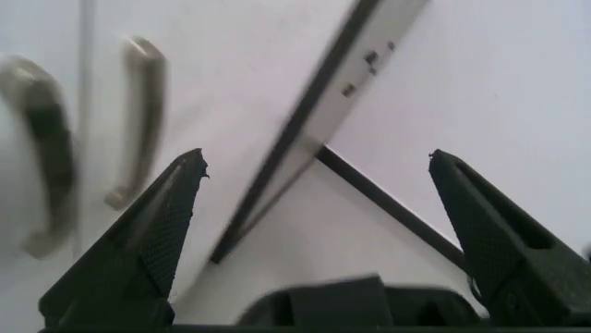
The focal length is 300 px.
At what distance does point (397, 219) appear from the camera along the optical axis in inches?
48.48

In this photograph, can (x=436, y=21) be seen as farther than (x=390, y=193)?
No

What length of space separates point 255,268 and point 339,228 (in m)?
0.384

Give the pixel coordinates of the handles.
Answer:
[138, 120]

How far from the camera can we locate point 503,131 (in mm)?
966

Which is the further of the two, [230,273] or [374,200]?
[374,200]

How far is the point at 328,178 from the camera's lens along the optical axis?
1234 mm

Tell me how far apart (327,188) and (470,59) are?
64.2 centimetres

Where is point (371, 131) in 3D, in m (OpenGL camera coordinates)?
(0.290, 0.141, -1.122)

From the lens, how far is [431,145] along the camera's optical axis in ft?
3.486

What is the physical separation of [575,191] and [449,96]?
0.490 m

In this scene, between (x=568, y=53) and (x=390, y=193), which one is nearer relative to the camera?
(x=568, y=53)

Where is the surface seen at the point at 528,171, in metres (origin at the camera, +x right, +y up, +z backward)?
(0.782, -0.006, -0.988)

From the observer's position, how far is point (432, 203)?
45.24 inches

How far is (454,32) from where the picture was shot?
900 millimetres

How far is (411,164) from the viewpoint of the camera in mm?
1121

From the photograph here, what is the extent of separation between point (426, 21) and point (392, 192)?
614 millimetres

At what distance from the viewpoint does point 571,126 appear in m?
0.889
